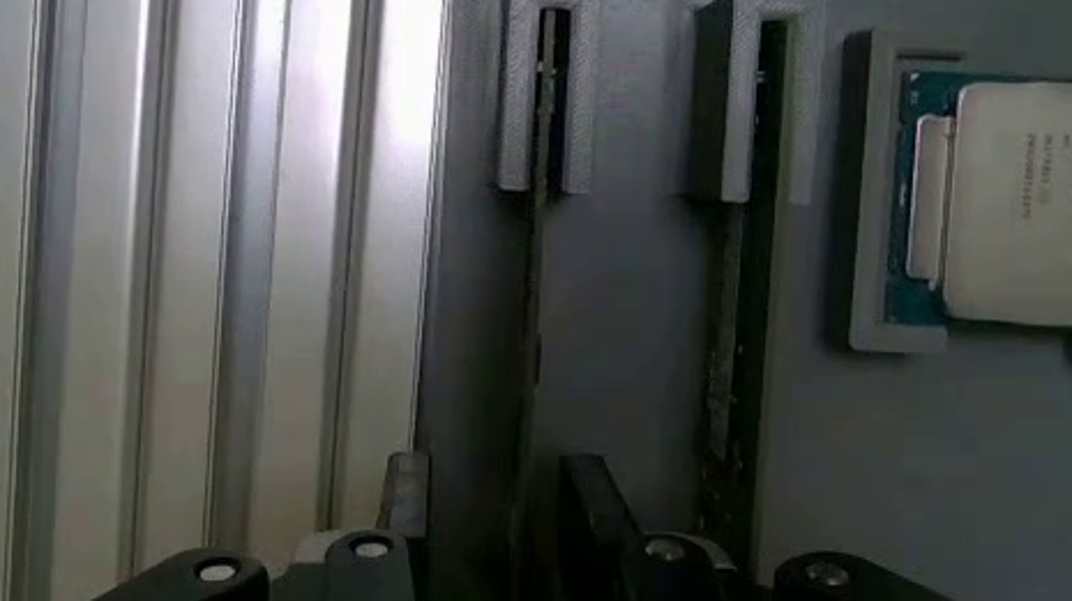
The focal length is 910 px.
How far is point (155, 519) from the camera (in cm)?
18.0
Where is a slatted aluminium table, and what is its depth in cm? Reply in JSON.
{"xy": [33, 222], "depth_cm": 17.9}
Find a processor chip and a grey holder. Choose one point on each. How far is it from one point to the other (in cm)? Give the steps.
Processor chip: pixel (1047, 199), depth ≈ 15.6 cm
Grey holder: pixel (980, 473), depth ≈ 17.1 cm
Offset across the image ≈ 5.2 cm
Depth offset = 17.1 - 15.6 = 1.5 cm
Distance = √(offset across the image² + depth offset²) = √(5.2² + 1.5²) = 5.4 cm
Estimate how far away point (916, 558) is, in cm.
17.2
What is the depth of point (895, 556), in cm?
17.2
